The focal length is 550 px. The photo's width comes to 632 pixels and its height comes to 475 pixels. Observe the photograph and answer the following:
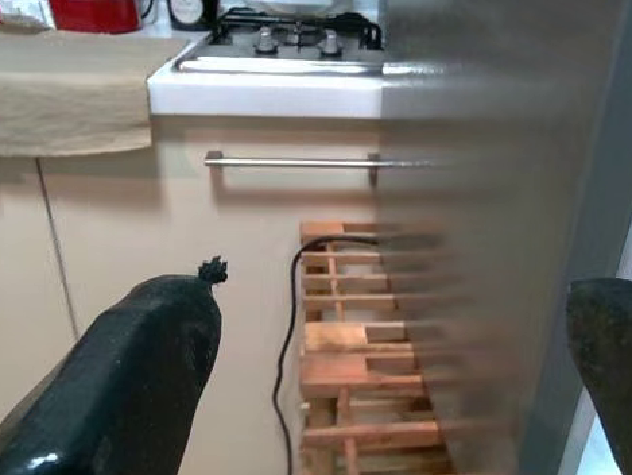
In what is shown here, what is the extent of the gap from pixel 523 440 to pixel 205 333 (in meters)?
0.193

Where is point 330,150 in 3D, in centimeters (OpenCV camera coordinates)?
(1.8, -9.9, 61.9)

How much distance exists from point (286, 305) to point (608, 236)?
0.555 meters

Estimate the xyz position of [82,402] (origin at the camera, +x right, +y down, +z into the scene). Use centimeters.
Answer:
(-2.6, 1.8, 6.2)

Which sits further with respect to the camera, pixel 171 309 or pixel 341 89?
pixel 341 89

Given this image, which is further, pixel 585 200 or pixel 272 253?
pixel 272 253

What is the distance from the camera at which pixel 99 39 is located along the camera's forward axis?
0.818 metres

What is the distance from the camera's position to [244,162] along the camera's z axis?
61.1 cm

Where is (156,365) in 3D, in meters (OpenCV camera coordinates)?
(-0.021, 0.017, 0.074)

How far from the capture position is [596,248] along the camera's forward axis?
19.0cm

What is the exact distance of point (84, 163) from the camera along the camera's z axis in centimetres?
62.1

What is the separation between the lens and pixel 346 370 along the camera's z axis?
0.420 m

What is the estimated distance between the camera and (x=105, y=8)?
2.908 feet

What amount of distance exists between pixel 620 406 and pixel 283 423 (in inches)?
30.17

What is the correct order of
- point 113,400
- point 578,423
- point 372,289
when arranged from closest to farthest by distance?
point 113,400, point 578,423, point 372,289

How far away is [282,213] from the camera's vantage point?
657 millimetres

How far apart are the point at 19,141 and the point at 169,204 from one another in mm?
163

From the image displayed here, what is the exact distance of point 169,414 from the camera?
79 mm

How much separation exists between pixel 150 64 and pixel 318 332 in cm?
38.4

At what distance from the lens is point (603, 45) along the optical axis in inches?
6.52

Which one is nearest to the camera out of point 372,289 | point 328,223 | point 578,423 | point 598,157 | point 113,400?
point 113,400

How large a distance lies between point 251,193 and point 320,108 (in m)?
0.131

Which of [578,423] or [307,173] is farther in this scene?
[307,173]
